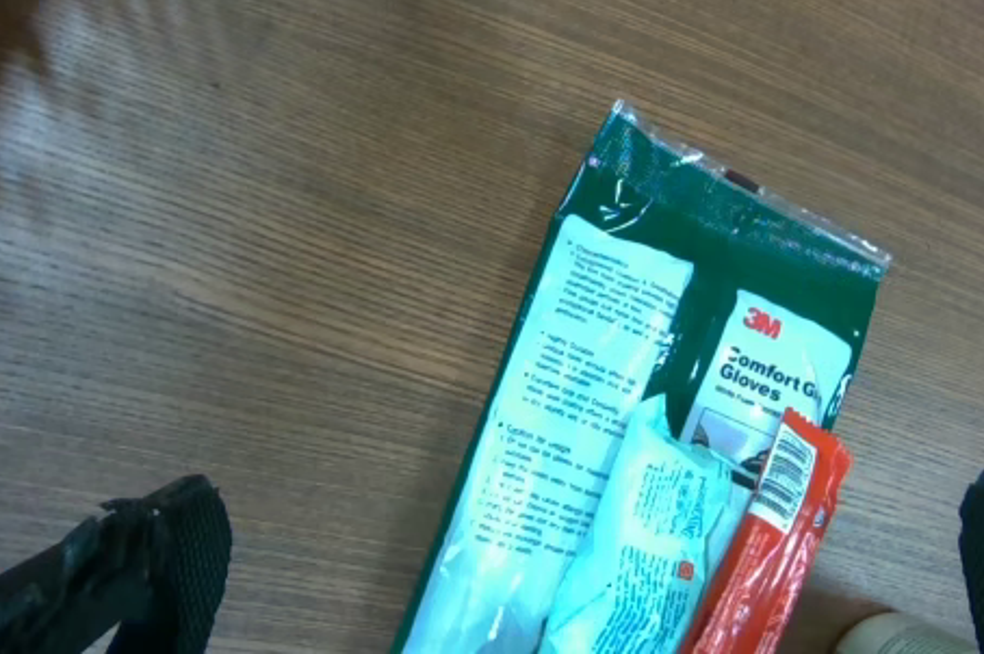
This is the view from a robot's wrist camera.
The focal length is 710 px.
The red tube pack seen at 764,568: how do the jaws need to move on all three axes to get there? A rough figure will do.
Right: 2 in, down: 4 in, forward: 3 in.
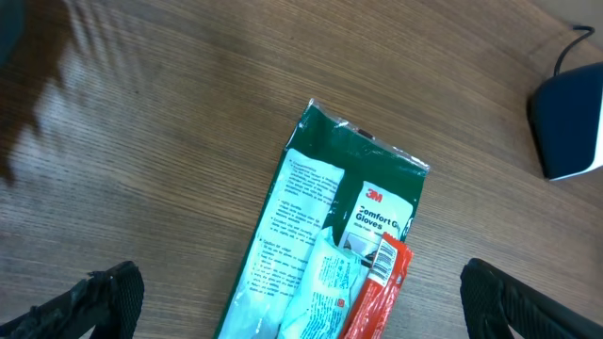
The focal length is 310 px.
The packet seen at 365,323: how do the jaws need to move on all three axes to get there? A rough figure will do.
Right: 2 in, down: 5 in, forward: 3 in.
